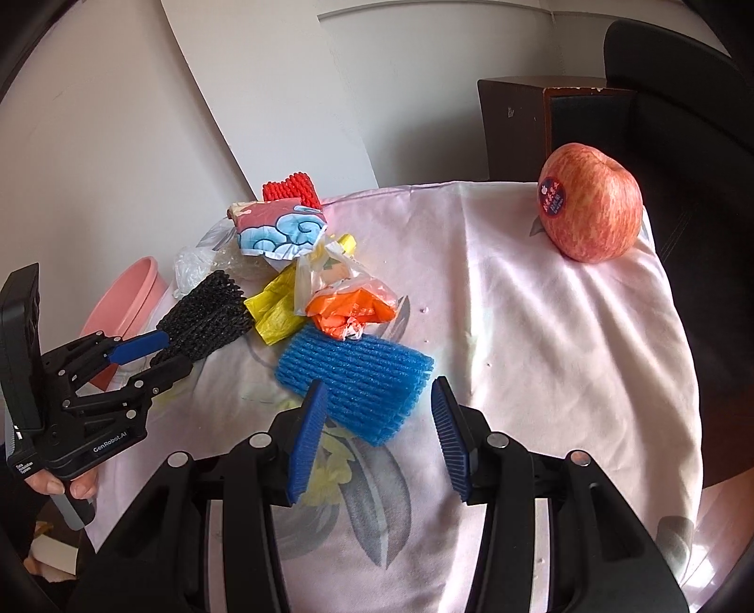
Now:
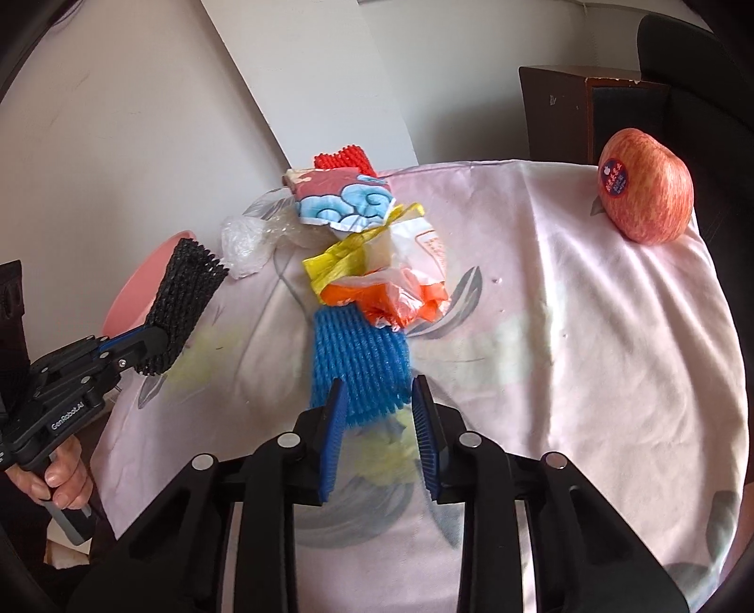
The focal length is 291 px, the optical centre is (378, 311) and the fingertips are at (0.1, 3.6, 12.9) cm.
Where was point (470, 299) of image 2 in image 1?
[396, 330]
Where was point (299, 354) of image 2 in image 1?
[243, 383]
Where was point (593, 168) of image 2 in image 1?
[535, 185]
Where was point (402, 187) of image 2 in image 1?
[345, 214]
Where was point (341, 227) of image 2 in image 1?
[275, 256]
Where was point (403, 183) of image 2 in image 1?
[345, 210]
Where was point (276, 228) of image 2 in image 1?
[222, 262]
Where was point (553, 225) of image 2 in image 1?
[486, 249]
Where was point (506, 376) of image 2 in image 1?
[425, 406]
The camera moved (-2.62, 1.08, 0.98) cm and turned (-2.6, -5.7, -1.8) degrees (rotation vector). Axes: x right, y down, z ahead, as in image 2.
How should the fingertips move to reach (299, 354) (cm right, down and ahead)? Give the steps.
Same point in image 1: (243, 383)
Lens distortion: too large to triangulate
Estimated depth: about 18.5 cm
Right of the camera: about -5.2 cm
Down from the camera: about 2.8 cm
From the fingertips = (right, down, depth) - fingertips = (-5.2, 2.8, 18.5) - (0.1, 3.6, 12.9) = (-5.3, -0.8, 5.6) cm
Between the fingers? no
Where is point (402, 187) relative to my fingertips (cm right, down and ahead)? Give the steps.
Same point in image 1: (345, 214)
Lens distortion: too large to triangulate
Estimated depth: about 26.1 cm
Right of the camera: about 2.3 cm
Down from the camera: about -11.9 cm
From the fingertips = (right, down, depth) - fingertips = (2.3, -11.9, 26.1) - (0.1, 3.6, 12.9) = (2.2, -15.5, 13.2) cm
Between the fingers? no
